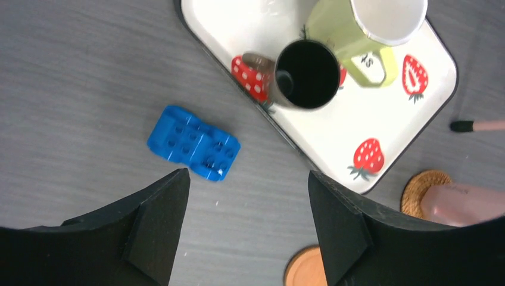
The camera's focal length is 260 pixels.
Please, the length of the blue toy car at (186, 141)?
Best guess, 0.094 m.
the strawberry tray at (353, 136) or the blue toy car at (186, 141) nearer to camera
Going with the blue toy car.
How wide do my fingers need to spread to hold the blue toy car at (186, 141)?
I'd say 0.050 m.
